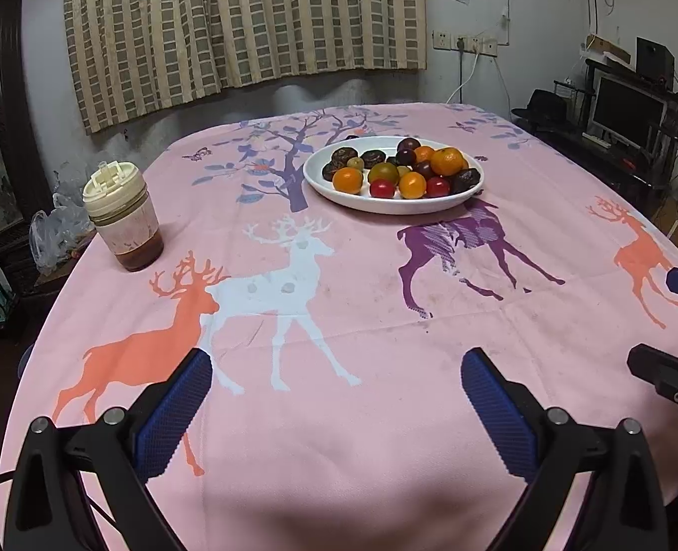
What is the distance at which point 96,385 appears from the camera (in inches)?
7.88

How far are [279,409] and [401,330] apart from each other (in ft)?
0.369

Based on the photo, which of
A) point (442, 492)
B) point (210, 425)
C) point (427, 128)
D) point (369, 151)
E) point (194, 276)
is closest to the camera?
point (442, 492)

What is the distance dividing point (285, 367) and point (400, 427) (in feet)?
0.311

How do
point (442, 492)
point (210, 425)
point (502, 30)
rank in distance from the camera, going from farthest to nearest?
point (502, 30)
point (210, 425)
point (442, 492)

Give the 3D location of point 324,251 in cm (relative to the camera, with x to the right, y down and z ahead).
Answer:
(-1.5, -2.5, 32.0)

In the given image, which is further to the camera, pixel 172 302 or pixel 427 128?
pixel 427 128

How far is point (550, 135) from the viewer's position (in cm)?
100.7

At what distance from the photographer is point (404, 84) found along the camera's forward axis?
108.2cm

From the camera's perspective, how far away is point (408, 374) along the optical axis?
0.689ft

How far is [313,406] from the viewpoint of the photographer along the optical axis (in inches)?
7.72

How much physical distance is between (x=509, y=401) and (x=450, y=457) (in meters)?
0.118

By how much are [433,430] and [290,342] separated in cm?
12.8

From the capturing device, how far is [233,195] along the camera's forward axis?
0.429 m

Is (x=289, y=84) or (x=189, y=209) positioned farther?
(x=289, y=84)

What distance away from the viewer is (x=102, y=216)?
0.261 meters

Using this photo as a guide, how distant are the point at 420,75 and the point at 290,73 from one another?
1.789ft

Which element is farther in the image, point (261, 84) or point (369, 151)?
point (261, 84)

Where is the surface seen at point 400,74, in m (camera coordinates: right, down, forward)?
(0.257, -0.828, 1.053)

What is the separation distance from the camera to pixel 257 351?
9.17 inches

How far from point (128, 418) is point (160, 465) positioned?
1.6 centimetres

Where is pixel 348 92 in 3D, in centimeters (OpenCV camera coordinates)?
(4.0, -73.3, 107.9)

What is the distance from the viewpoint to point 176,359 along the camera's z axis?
227 mm
